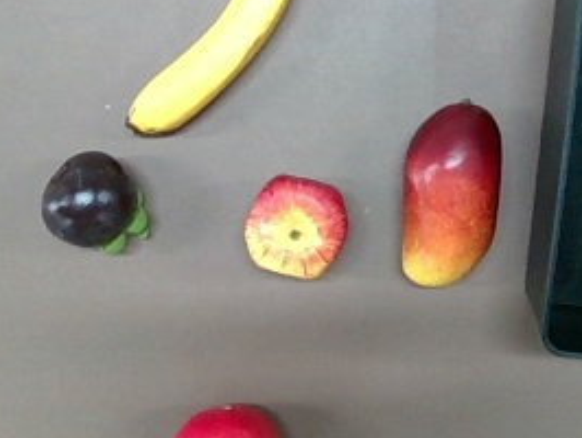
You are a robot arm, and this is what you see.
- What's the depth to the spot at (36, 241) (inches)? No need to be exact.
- That's 24 inches.
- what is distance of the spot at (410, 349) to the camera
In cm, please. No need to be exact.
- That's 60 centimeters.
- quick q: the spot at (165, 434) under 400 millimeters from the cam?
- No.
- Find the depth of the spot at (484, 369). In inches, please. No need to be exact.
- I'd say 24 inches.
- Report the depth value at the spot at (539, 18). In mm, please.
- That's 567 millimeters.
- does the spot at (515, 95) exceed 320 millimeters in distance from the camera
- Yes.
